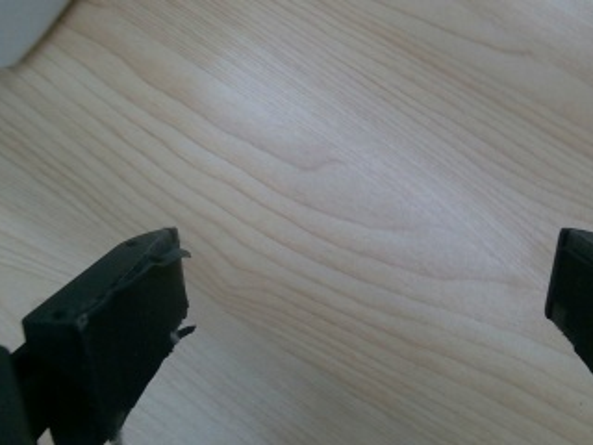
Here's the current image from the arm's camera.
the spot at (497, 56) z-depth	18.4 cm
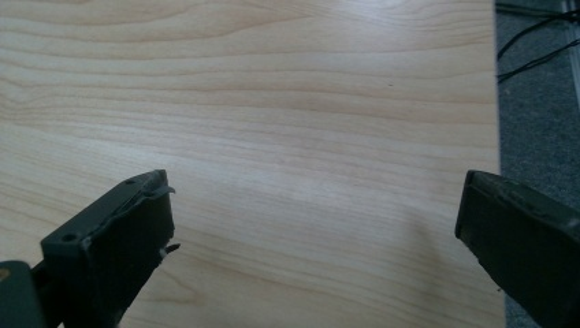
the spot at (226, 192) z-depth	11.5 cm
